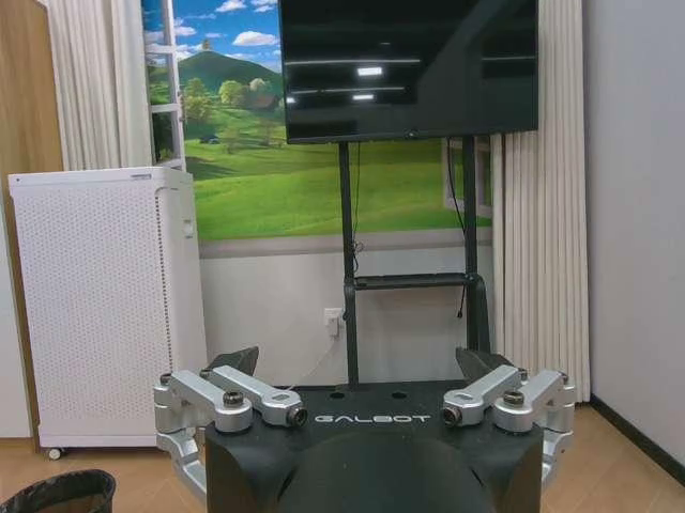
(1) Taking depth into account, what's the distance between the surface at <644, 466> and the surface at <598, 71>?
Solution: 4.7 feet
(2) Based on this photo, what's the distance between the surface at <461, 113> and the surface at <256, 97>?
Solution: 3.0 feet
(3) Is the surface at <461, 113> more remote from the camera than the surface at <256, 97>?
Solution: no
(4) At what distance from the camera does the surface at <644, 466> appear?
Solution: 4.5 feet
